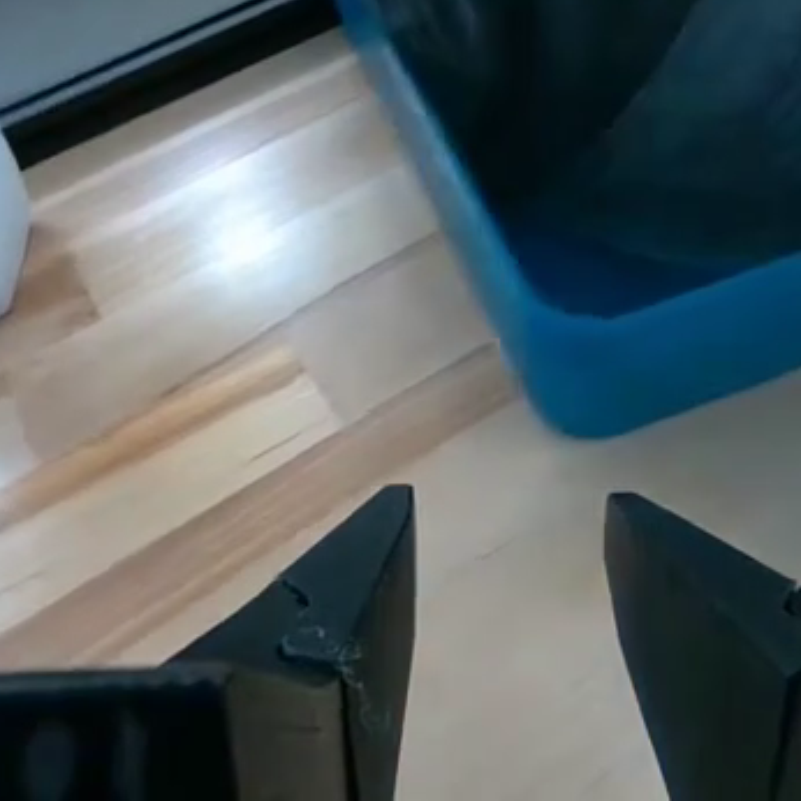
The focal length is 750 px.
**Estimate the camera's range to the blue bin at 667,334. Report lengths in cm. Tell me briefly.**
16.7 cm.

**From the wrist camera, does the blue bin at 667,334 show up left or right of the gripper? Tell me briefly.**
Right.

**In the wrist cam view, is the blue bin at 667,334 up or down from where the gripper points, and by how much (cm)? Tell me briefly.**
Around 1.0 cm up, I think.

